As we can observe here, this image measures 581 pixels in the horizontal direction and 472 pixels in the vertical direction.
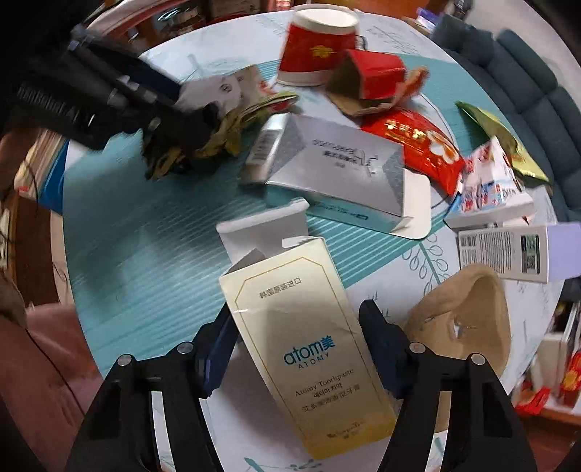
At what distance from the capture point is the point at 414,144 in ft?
0.491

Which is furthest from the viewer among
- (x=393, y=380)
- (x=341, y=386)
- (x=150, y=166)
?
(x=150, y=166)

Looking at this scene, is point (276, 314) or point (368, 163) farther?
point (368, 163)

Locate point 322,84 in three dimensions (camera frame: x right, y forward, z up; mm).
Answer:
(20, 166, 152)

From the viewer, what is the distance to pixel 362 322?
100 mm

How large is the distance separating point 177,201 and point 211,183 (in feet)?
0.092

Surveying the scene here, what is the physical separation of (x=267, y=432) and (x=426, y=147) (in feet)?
0.818

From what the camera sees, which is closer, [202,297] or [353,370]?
[353,370]

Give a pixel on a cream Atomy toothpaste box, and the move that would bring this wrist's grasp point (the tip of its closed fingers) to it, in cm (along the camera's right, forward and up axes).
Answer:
(308,345), offset (0.2, -3.9, -0.5)

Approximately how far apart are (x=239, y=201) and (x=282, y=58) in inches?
5.17

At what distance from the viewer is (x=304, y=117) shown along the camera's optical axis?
0.136 metres

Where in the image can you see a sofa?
(526, 80)

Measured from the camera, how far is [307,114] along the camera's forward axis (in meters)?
0.161

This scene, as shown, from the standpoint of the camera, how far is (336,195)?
12.6 cm

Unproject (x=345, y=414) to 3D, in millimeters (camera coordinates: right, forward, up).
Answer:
(21, 83, -78)

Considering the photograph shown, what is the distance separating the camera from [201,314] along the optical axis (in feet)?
0.420

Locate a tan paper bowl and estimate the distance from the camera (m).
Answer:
(468,320), 0.118 m

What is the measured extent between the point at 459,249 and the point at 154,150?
224 mm

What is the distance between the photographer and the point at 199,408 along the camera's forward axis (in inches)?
1.94

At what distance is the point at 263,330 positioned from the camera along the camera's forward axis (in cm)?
9.1
